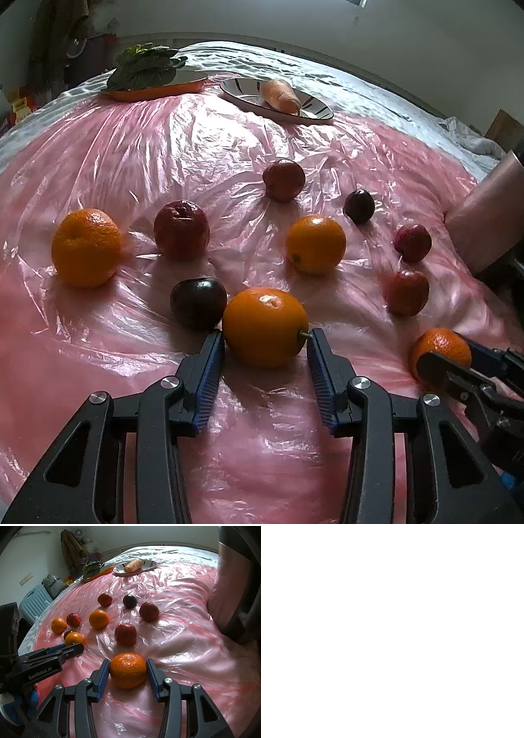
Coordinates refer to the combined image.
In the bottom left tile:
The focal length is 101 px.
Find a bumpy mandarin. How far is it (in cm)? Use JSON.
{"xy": [127, 670], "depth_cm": 9.7}
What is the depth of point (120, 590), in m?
0.242
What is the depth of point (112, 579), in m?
0.307
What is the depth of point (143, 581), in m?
0.239
